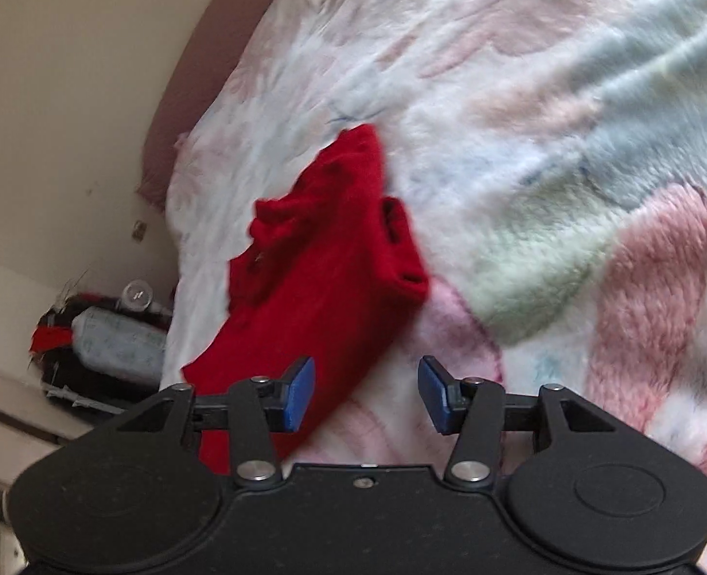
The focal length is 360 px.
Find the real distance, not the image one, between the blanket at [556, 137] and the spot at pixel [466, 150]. 0.2 ft
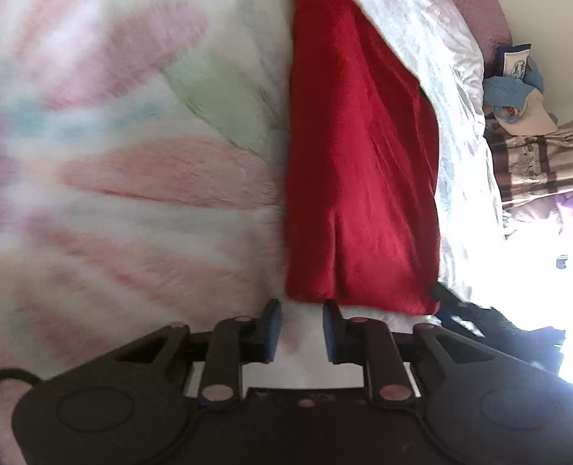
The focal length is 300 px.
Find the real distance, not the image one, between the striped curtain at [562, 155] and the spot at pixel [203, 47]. 7.2 ft
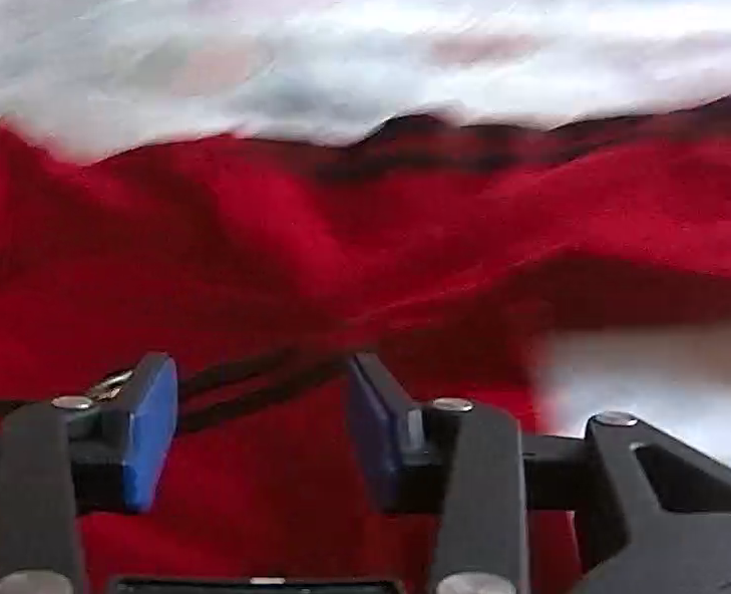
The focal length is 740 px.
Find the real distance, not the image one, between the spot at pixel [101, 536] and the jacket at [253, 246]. 0.5 ft
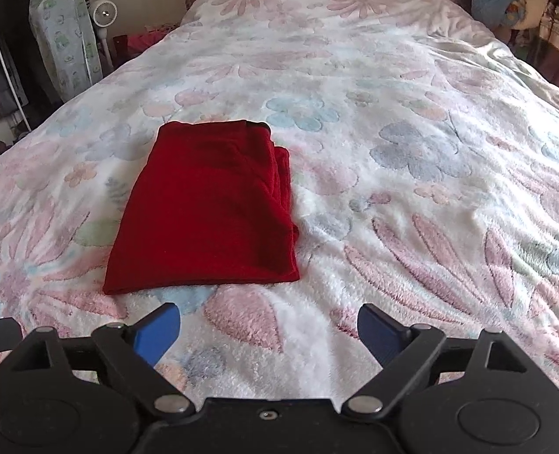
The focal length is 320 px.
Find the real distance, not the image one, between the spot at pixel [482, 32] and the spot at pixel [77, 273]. 6.2 ft
